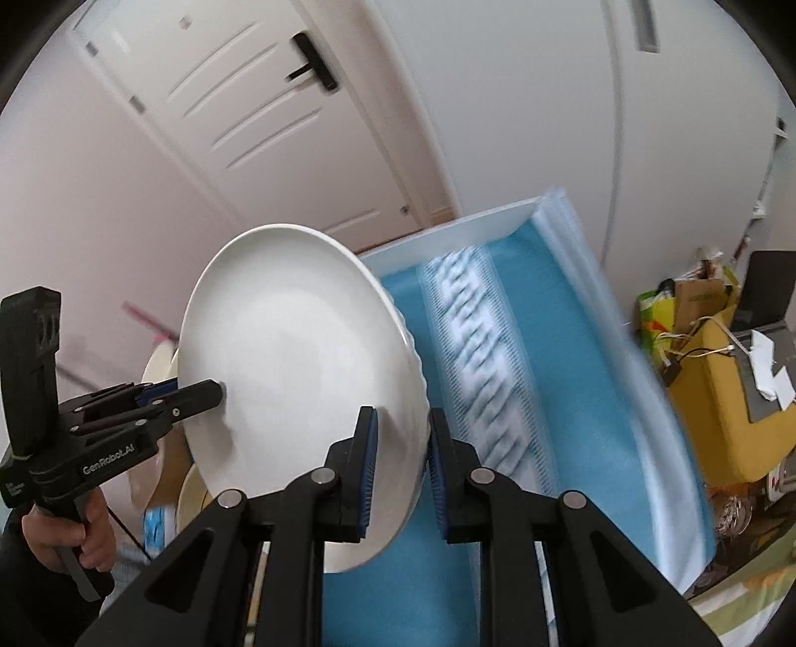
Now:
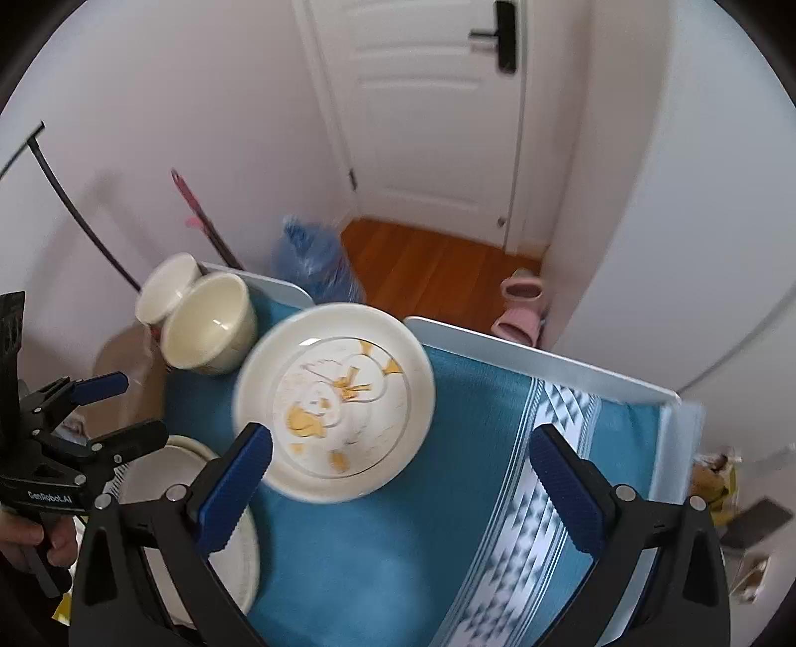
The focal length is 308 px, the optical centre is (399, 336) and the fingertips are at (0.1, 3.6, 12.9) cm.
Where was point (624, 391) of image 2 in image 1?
[499, 225]
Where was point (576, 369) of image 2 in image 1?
[448, 234]
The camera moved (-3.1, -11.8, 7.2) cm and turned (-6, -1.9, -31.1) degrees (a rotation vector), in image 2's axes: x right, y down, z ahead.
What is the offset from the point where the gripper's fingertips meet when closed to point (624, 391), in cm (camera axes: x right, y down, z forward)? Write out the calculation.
Same point in image 1: (499, 225)
Lens distortion: too large to triangulate
Depth by eye ≈ 20.5 cm
Right of the camera ≈ 18.9 cm
Down from the camera ≈ 4.7 cm
From the fingertips = (right, down, depth) - fingertips = (18.9, 4.7, 20.5) - (0.1, 3.6, 12.9) = (18.8, 1.1, 7.6) cm
Between the fingers? no
